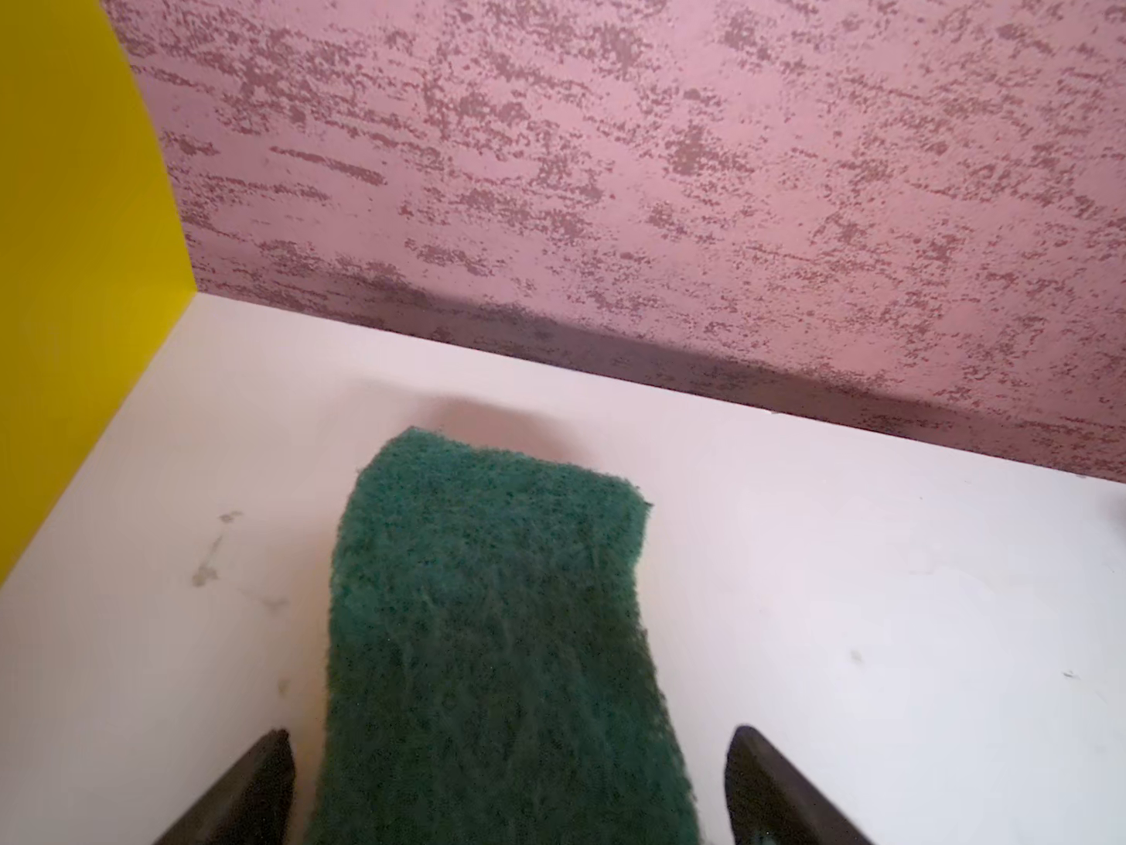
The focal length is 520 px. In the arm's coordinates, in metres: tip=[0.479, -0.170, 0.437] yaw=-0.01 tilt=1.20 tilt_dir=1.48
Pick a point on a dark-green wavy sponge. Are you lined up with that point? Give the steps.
Dark-green wavy sponge: at (495, 643)
Spot straight below the gripper: (503, 763)
Offset right in the image ≈ -0.003 m
Offset up in the image ≈ 0.018 m
Image right, in the arm's axes = (cos(yaw), sin(yaw)) = (cos(-0.01), sin(-0.01)) = (1.000, -0.010)
Image up, in the arm's axes = (-sin(yaw), cos(yaw)) = (0.010, 1.000)
Move = offset right · image right + offset up · image up = -0.003 · (1.000, -0.010) + 0.018 · (0.010, 1.000) = (-0.003, 0.018) m
New position = tip + move = (0.479, -0.170) + (-0.003, 0.018) = (0.476, -0.152) m
Distance to move = √((-0.003)² + 0.018²) = 0.018 m
Lined up (within 0.02 m)? 0.018 < 0.02, so yes
